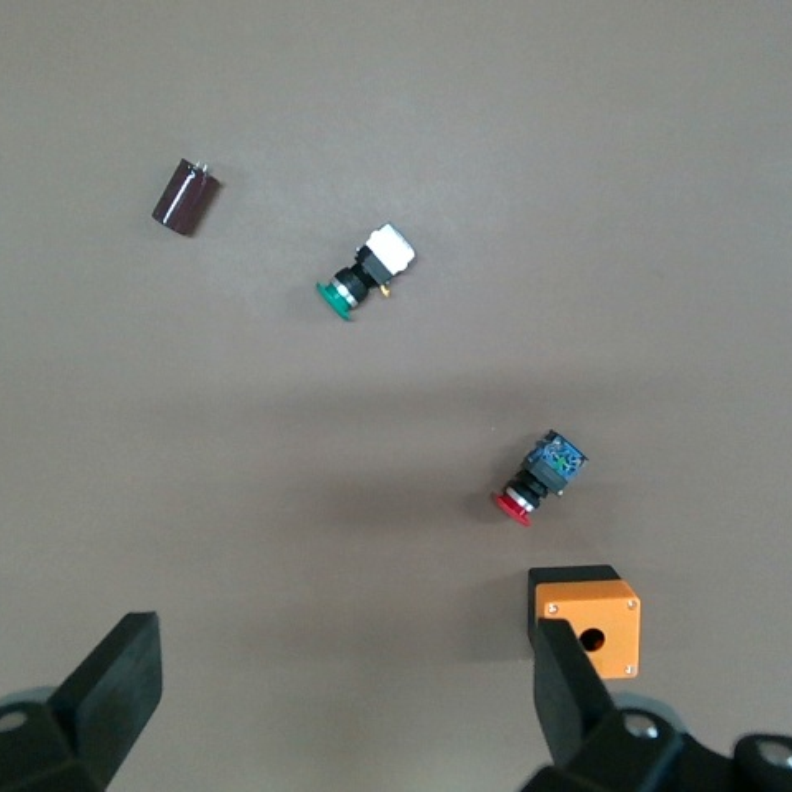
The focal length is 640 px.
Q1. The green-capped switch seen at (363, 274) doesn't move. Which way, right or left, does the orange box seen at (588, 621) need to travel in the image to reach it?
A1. left

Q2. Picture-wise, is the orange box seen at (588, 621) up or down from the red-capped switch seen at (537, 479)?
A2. down

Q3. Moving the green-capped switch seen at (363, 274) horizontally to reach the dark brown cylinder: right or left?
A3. left

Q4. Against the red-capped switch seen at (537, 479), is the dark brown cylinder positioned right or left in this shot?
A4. left

